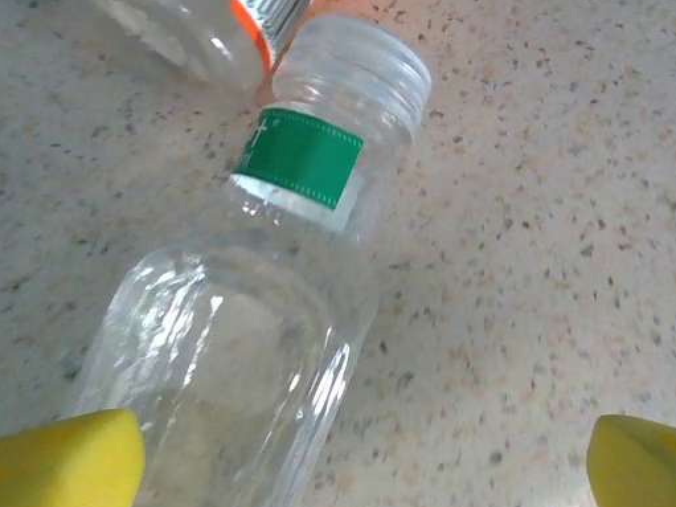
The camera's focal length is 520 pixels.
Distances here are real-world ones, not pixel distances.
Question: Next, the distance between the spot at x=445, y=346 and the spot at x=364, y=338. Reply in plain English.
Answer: The actual distance between the spot at x=445, y=346 and the spot at x=364, y=338 is close to 25 millimeters.

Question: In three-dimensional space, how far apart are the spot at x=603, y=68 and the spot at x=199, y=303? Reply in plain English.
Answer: The spot at x=603, y=68 and the spot at x=199, y=303 are 153 millimeters apart.

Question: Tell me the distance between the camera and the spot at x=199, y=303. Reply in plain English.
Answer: The image puts the spot at x=199, y=303 at a depth of 166 millimeters.

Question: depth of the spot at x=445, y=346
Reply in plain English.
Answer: The spot at x=445, y=346 is at a depth of 160 millimeters.

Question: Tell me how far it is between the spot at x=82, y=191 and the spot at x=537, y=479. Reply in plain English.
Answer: The spot at x=537, y=479 lies at a distance from the spot at x=82, y=191 of about 172 millimeters.

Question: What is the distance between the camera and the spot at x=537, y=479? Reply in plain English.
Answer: The spot at x=537, y=479 sits 155 millimeters from the camera.

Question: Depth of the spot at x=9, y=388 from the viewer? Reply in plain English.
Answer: The camera's distance to the spot at x=9, y=388 comes out to 167 millimeters.

